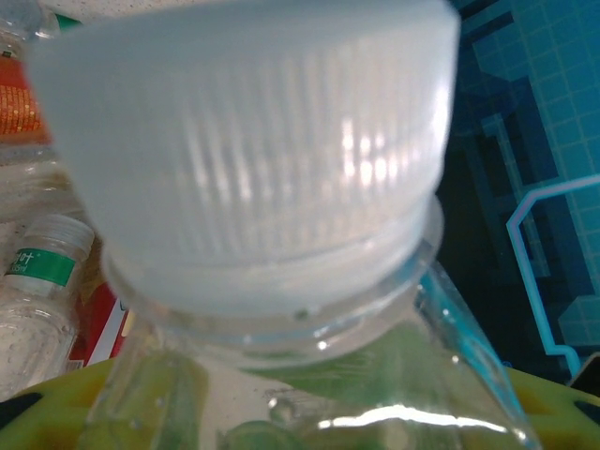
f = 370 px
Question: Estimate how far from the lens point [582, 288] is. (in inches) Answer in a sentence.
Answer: Point [582, 288] appears at a camera distance of 23.4 inches.

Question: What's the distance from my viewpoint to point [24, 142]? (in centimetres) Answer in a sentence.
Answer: The camera sees point [24, 142] at a depth of 23.6 centimetres.

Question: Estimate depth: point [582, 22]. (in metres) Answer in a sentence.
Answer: Point [582, 22] sits 0.535 metres from the camera.

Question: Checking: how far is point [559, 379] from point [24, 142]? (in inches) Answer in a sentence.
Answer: A straight line from point [559, 379] to point [24, 142] would be 32.4 inches long.

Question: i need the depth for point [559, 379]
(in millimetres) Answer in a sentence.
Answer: The range from the camera to point [559, 379] is 640 millimetres.

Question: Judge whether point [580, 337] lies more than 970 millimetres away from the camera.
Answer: no

